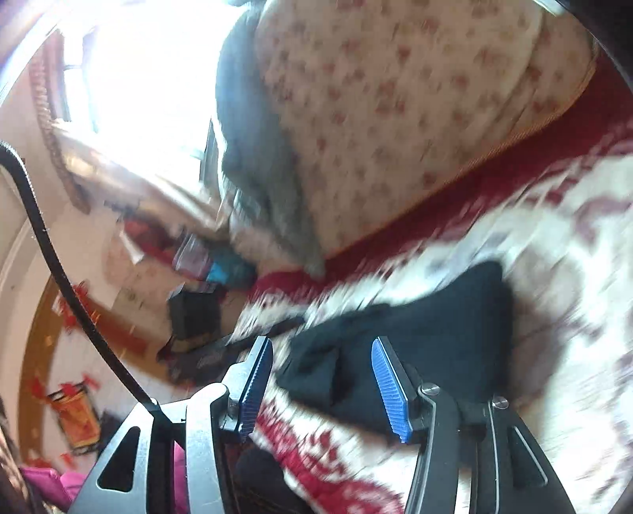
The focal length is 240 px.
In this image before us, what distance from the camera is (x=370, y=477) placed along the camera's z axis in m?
0.18

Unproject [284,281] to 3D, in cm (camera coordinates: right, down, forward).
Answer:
(-11.3, 0.2, 80.0)

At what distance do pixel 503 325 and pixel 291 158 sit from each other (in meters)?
0.54

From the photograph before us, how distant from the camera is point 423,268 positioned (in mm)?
305

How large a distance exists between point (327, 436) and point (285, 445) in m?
0.14

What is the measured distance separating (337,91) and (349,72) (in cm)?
4.6

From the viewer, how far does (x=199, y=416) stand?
0.204ft

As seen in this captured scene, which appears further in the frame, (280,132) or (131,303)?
(131,303)

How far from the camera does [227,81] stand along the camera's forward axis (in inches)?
16.00

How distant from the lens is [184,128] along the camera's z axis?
1061mm

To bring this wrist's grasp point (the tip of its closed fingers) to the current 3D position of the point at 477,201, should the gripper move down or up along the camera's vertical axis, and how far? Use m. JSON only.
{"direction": "up", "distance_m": 0.141}

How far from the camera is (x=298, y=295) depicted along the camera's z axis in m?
0.76

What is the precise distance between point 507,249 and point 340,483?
305 mm

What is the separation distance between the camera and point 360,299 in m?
0.41

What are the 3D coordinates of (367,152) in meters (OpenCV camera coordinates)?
(0.087, -0.230, 0.388)

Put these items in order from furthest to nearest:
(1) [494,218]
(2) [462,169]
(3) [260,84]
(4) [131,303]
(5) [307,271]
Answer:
1. (4) [131,303]
2. (5) [307,271]
3. (3) [260,84]
4. (2) [462,169]
5. (1) [494,218]

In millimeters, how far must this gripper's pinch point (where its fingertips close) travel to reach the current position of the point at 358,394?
140

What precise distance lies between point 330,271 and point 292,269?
0.19 meters

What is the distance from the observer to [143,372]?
1540mm

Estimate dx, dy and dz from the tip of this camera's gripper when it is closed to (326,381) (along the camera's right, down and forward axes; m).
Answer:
(0.009, 0.087, 0.156)

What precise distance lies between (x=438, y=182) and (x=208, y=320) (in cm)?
38.9

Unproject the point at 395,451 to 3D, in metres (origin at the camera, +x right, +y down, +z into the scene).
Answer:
(0.072, 0.160, 0.181)

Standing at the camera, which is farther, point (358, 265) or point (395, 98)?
point (358, 265)

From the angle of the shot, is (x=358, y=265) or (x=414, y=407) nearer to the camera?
(x=414, y=407)

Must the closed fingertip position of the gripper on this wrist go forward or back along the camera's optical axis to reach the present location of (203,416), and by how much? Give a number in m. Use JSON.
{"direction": "back", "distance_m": 0.067}

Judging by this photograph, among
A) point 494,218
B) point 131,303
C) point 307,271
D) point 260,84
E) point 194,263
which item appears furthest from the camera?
point 131,303

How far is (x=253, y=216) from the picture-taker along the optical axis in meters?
0.69
